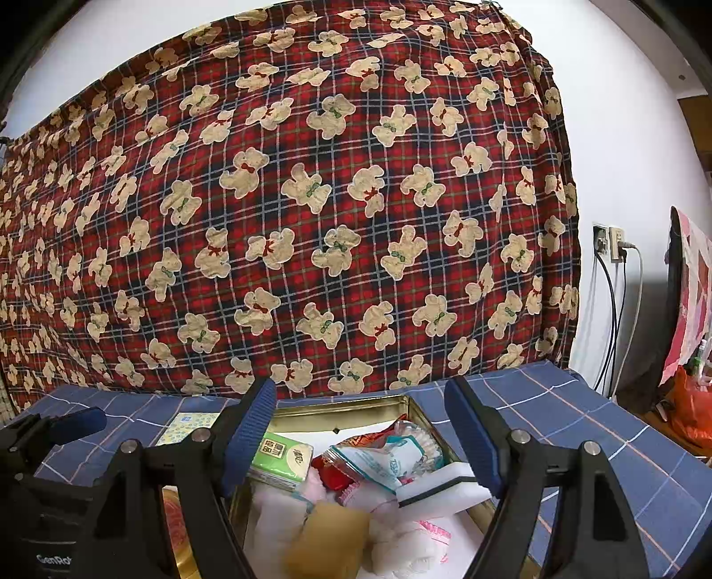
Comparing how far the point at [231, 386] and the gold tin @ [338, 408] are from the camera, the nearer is the gold tin @ [338, 408].
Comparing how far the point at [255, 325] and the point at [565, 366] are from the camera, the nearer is the point at [255, 325].
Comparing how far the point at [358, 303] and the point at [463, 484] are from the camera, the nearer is the point at [463, 484].
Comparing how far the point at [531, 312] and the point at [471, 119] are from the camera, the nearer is the point at [471, 119].
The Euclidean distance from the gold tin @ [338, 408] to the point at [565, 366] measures 50.1 cm.
